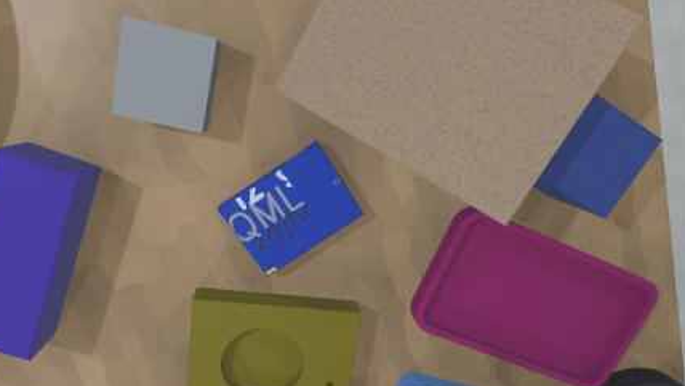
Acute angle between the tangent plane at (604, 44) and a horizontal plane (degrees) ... 27
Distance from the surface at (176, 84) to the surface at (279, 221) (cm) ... 8.3
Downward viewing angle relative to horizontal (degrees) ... 76
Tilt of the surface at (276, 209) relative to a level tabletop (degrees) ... 0
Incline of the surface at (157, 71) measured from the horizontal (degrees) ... 0
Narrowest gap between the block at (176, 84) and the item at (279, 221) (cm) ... 3.5
